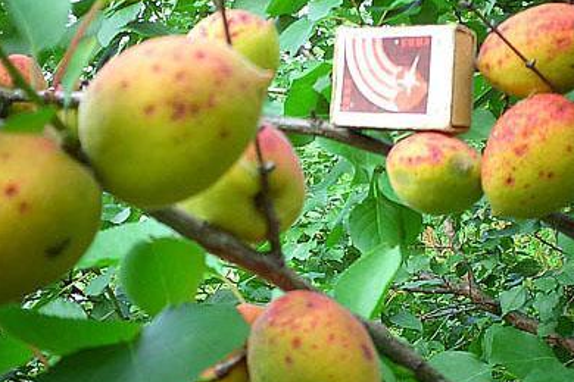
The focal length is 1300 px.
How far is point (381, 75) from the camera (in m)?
0.49
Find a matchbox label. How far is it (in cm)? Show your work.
Location: (404, 77)
Endpoints: (333, 81), (471, 74)
Size in the image = √((471 - 333)² + (81 - 74)²) = 138 px
Physical size ≈ 5.2 cm
Depth = focal length × physical size / size in the image = 1300 × 5.2 / 138 = 49.0 cm
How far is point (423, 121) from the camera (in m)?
0.49
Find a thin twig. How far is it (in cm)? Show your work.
Location: (267, 202)
Endpoints: (256, 132), (280, 262)
Size in the image = √((280 - 256)² + (262 - 132)²) = 132 px
Physical size ≈ 3.8 cm
Depth = focal length × physical size / size in the image = 1300 × 3.8 / 132 = 37.4 cm
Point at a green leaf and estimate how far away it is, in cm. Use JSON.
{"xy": [140, 368], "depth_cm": 34.7}
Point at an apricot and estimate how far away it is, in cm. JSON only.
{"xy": [3, 222], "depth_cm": 31.1}
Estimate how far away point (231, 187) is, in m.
0.38
